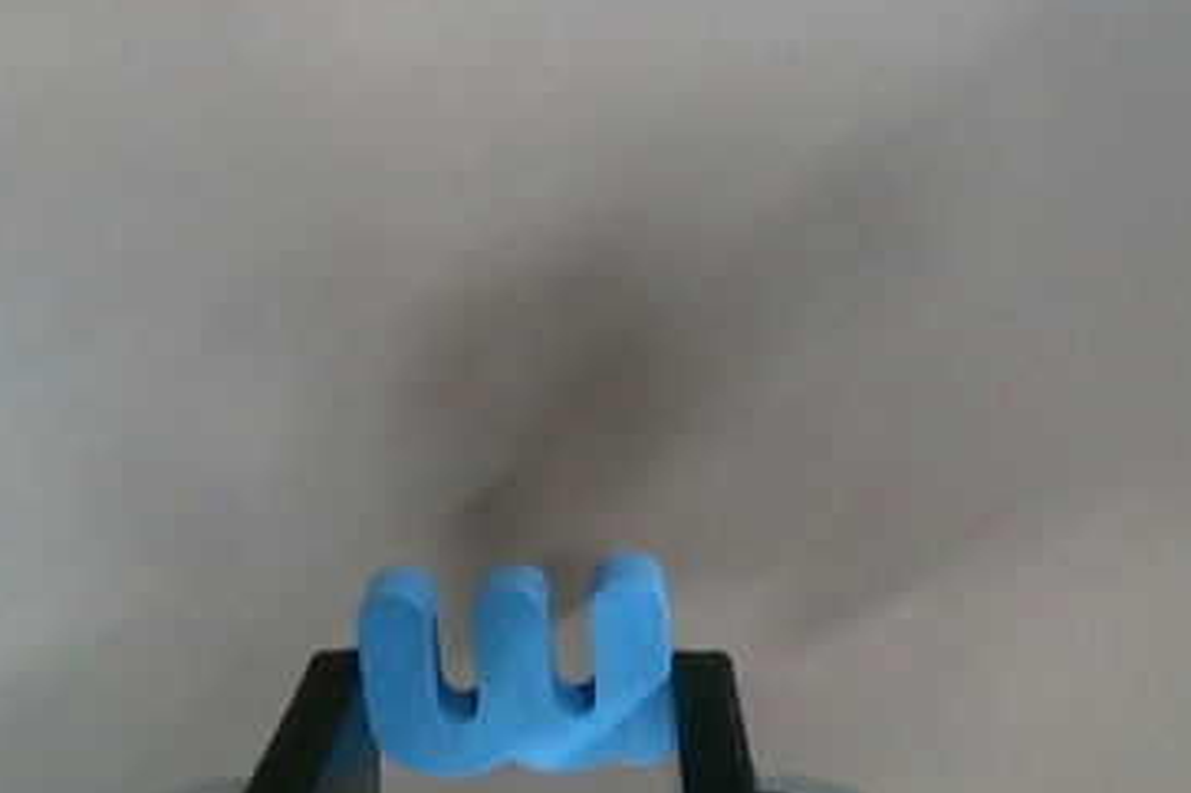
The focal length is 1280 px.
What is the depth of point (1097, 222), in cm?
16.6
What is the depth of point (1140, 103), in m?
0.163
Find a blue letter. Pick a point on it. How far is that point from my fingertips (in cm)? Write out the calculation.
Where the fingertips would meet: pixel (519, 718), depth ≈ 16.4 cm
Blue letter: pixel (518, 672), depth ≈ 14.2 cm
Forward = object depth - fingertip depth = 14.2 - 16.4 = -2.2 cm
Right of the fingertips ≈ 0.1 cm
Down from the fingertips ≈ -1.3 cm
Distance = sqrt(forward^2 + right^2 + down^2) = sqrt((-2.2)^2 + 0.1^2 + (-1.3)^2) = 2.6 cm
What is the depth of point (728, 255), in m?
0.165
